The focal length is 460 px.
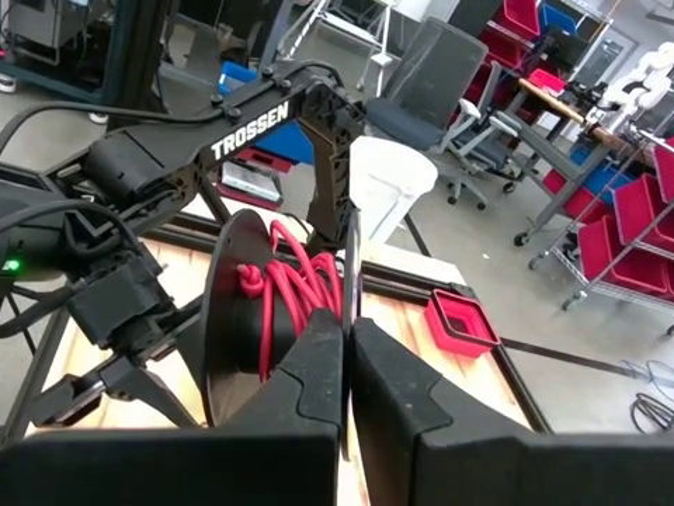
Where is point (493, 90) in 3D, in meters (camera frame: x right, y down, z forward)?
(1.209, -1.262, 3.624)

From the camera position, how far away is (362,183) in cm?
196.4

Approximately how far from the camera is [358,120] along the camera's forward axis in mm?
531

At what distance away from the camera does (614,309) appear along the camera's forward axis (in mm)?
3518

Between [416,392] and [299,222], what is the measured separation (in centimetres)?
87.3

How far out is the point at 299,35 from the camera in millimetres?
4503

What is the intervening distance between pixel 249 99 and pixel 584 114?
12.433 feet

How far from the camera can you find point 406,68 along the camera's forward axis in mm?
3074

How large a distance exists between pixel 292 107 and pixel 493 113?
3.569 meters

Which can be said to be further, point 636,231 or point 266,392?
point 636,231

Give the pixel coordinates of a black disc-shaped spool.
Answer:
[245,331]

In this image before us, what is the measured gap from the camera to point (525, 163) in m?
4.157

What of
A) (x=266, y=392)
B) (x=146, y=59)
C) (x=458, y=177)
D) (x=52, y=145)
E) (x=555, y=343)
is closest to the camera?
(x=266, y=392)

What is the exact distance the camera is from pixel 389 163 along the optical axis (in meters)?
1.965

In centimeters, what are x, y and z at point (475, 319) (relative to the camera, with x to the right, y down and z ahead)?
(26.3, 12.8, 89.1)

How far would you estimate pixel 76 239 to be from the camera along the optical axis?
0.995 feet

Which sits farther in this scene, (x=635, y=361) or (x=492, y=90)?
(x=492, y=90)

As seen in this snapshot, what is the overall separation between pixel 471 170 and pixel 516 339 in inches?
76.25
